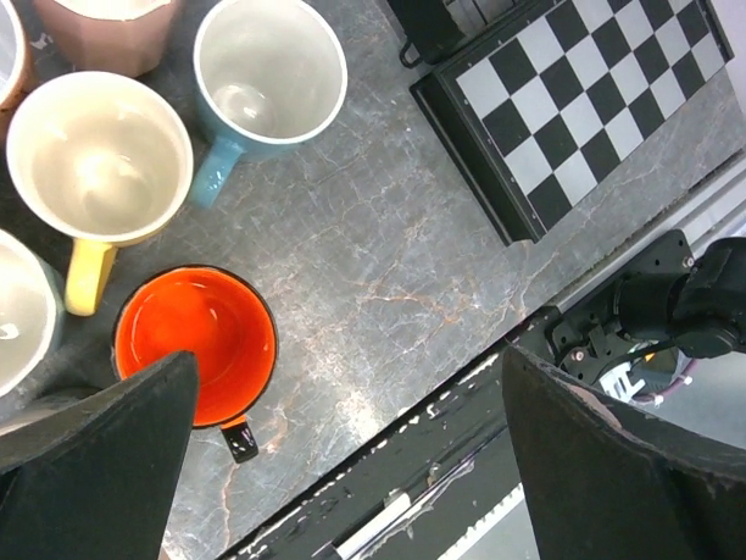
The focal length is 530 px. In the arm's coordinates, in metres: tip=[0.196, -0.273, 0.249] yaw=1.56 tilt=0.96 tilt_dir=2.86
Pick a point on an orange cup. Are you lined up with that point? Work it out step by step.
Orange cup: pixel (196, 311)
Going straight down, the gripper lands at: (238, 334)
Error right in the picture ~ -0.023 m
Error up in the picture ~ 0.014 m
Picture right, in the arm's axes = (cos(yaw), sin(yaw)) = (cos(1.56), sin(1.56)) = (0.011, 1.000)
Picture up, in the arm's axes = (-sin(yaw), cos(yaw)) = (-1.000, 0.011)
Move = error right * picture right + error up * picture up = -0.023 * (0.011, 1.000) + 0.014 * (-1.000, 0.011) = (-0.014, -0.023) m
Goal = tip + move = (0.196, -0.273) + (-0.014, -0.023) = (0.182, -0.296) m
Length of the move = sqrt((-0.014)**2 + (-0.023)**2) = 0.027 m
Lined up (within 0.02 m)? 0.027 >= 0.02, so no
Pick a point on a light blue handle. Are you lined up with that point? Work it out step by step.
Light blue handle: pixel (226, 151)
Going straight down, the gripper lands at: (238, 334)
Error right in the picture ~ -0.014 m
Error up in the picture ~ 0.100 m
Picture right, in the arm's axes = (cos(yaw), sin(yaw)) = (cos(1.56), sin(1.56)) = (0.011, 1.000)
Picture up, in the arm's axes = (-sin(yaw), cos(yaw)) = (-1.000, 0.011)
Move = error right * picture right + error up * picture up = -0.014 * (0.011, 1.000) + 0.100 * (-1.000, 0.011) = (-0.100, -0.013) m
Goal = tip + move = (0.196, -0.273) + (-0.100, -0.013) = (0.096, -0.286) m
Length of the move = sqrt((-0.100)**2 + (-0.013)**2) = 0.101 m
Lined up (within 0.02 m)? 0.101 >= 0.02, so no
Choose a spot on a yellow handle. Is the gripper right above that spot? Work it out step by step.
Yellow handle: pixel (93, 259)
Going straight down, the gripper lands at: (238, 334)
Error right in the picture ~ -0.077 m
Error up in the picture ~ 0.039 m
Picture right, in the arm's axes = (cos(yaw), sin(yaw)) = (cos(1.56), sin(1.56)) = (0.011, 1.000)
Picture up, in the arm's axes = (-sin(yaw), cos(yaw)) = (-1.000, 0.011)
Move = error right * picture right + error up * picture up = -0.077 * (0.011, 1.000) + 0.039 * (-1.000, 0.011) = (-0.040, -0.077) m
Goal = tip + move = (0.196, -0.273) + (-0.040, -0.077) = (0.156, -0.350) m
Length of the move = sqrt((-0.040)**2 + (-0.077)**2) = 0.087 m
Lined up (within 0.02 m)? 0.087 >= 0.02, so no
